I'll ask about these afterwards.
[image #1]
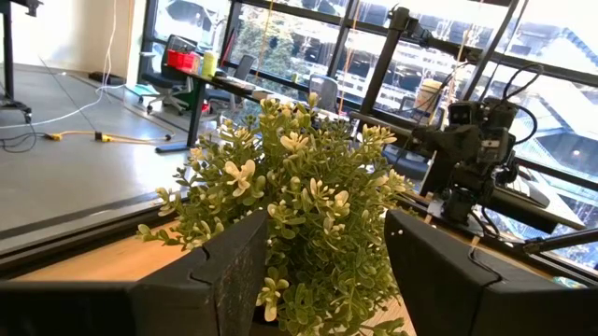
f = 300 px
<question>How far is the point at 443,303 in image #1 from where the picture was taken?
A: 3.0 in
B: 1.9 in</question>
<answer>A</answer>
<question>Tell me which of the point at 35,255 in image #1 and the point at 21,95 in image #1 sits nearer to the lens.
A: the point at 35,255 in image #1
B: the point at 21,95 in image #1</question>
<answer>A</answer>
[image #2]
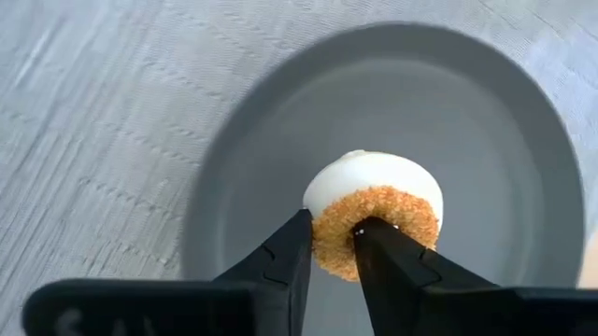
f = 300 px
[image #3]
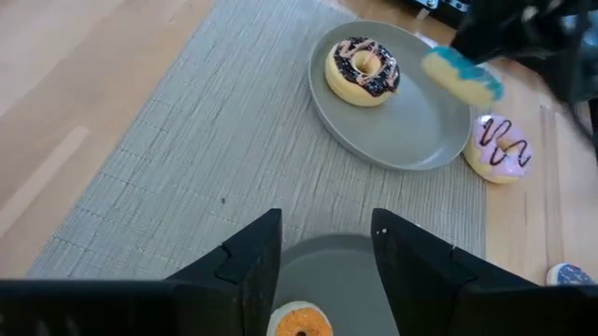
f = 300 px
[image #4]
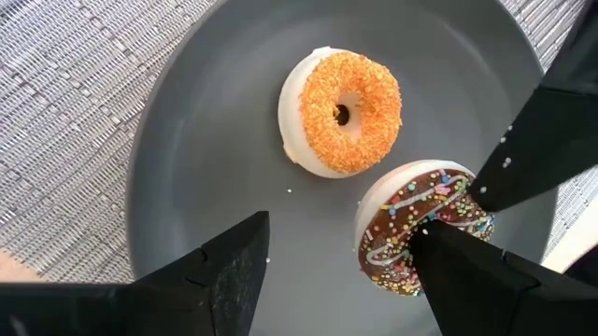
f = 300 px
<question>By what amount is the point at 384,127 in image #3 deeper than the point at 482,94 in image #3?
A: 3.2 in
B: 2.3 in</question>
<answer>A</answer>
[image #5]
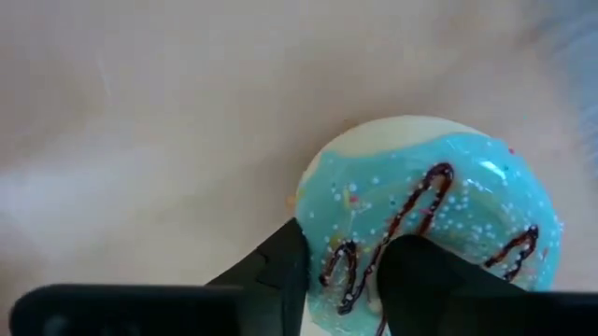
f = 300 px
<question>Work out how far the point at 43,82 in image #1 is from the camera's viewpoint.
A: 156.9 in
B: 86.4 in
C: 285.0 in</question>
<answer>A</answer>
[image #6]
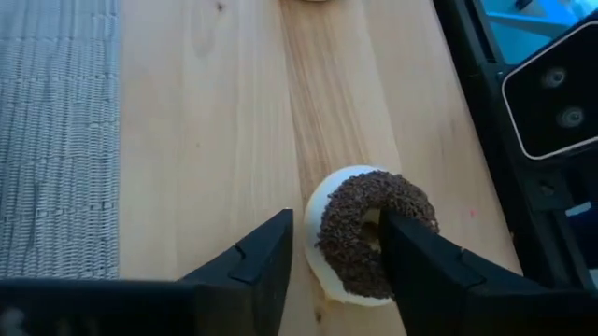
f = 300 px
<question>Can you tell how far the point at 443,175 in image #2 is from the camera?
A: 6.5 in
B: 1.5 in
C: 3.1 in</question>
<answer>A</answer>
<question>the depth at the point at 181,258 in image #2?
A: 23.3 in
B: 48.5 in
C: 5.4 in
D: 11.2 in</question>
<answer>C</answer>
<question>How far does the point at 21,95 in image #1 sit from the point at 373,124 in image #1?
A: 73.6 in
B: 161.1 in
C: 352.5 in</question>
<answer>B</answer>
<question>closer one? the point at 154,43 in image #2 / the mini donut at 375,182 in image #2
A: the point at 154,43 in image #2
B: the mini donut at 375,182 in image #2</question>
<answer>B</answer>
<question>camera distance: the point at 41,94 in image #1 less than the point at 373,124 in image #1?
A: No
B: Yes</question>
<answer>A</answer>
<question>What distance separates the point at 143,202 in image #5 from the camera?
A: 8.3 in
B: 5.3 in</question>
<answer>B</answer>
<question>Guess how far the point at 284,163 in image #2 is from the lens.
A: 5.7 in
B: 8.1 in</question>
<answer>A</answer>
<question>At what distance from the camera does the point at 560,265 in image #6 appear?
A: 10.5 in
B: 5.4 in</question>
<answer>B</answer>
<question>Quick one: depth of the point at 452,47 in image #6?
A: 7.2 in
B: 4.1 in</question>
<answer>A</answer>
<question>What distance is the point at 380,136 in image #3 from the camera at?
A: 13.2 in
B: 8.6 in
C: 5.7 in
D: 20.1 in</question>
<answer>A</answer>
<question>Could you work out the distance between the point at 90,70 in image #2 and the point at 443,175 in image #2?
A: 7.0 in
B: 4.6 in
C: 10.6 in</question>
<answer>A</answer>
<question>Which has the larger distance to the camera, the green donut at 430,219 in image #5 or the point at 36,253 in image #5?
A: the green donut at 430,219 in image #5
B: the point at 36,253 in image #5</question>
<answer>B</answer>
